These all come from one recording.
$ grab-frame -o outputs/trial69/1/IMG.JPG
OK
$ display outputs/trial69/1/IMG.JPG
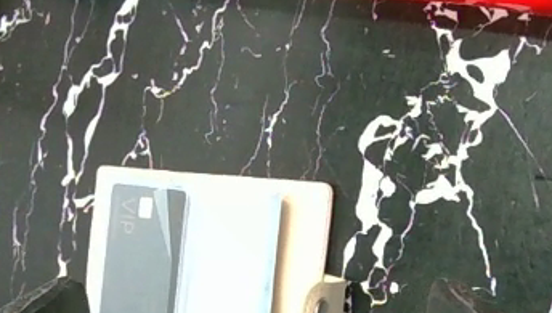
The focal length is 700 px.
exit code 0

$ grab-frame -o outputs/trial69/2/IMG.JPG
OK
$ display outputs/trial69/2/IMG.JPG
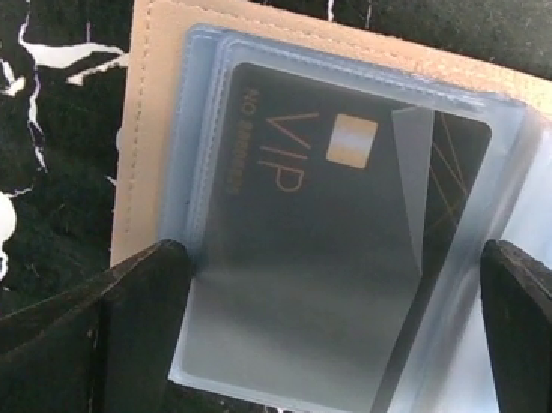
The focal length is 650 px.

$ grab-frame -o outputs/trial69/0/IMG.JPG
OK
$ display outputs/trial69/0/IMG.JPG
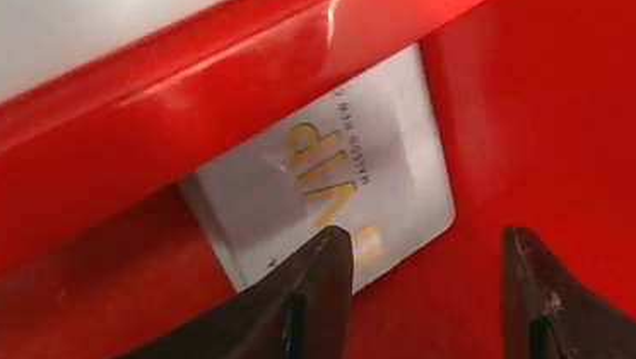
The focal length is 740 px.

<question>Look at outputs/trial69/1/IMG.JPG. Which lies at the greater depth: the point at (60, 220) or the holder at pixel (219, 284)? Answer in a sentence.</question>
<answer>In terms of distance to the camera, between the point at (60, 220) and the holder at pixel (219, 284) the larger belongs to the point at (60, 220).</answer>
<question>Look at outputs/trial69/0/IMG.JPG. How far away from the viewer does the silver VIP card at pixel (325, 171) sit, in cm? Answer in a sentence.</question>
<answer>The z-distance from the camera to the silver VIP card at pixel (325, 171) is 16.1 centimetres.</answer>
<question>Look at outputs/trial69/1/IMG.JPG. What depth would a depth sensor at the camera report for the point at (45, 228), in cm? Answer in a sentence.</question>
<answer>From where the picture was taken, the point at (45, 228) is about 43.7 centimetres away.</answer>
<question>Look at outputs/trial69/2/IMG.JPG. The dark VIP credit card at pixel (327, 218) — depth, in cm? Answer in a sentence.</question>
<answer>The camera sees the dark VIP credit card at pixel (327, 218) at a depth of 14.6 centimetres.</answer>
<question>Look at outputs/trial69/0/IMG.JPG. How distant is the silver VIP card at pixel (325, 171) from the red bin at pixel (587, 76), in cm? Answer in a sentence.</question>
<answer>The distance from the red bin at pixel (587, 76) to the silver VIP card at pixel (325, 171) is 6.4 centimetres.</answer>
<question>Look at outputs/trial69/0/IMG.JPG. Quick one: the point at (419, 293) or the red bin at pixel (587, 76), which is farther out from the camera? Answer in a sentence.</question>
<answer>Comparing the red bin at pixel (587, 76) with the point at (419, 293), the object at greater depth is the point at (419, 293).</answer>
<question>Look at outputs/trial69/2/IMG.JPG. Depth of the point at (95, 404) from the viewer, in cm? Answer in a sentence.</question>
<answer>The distance between the lens and the point at (95, 404) is 10.3 centimetres.</answer>
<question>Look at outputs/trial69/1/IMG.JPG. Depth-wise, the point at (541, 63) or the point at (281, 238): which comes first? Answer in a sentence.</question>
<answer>Comparing the point at (541, 63) and the point at (281, 238), the smaller distance from the camera belongs to the point at (541, 63).</answer>
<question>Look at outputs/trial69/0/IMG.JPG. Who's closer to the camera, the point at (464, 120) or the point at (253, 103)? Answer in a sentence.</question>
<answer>Looking at the point at (464, 120) and the point at (253, 103), the camera sits closer to the point at (253, 103).</answer>
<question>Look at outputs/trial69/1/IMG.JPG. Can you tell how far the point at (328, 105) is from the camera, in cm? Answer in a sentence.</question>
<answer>Seen from the camera, the point at (328, 105) lies at a depth of 32.3 centimetres.</answer>
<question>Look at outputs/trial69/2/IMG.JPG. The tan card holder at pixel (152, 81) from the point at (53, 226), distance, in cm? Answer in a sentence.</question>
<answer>The vector from the tan card holder at pixel (152, 81) to the point at (53, 226) has a length of 4.9 centimetres.</answer>
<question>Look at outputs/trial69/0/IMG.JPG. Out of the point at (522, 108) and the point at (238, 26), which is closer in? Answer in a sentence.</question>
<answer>Looking at the point at (522, 108) and the point at (238, 26), the camera sits closer to the point at (238, 26).</answer>
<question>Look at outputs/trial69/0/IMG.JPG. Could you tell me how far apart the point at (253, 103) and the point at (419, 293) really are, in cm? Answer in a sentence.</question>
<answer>A string stretched from the point at (253, 103) to the point at (419, 293) would measure 12.8 centimetres.</answer>
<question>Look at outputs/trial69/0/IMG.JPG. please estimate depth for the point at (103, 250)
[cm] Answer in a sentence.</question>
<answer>The point at (103, 250) appears at a camera distance of 15.2 centimetres.</answer>
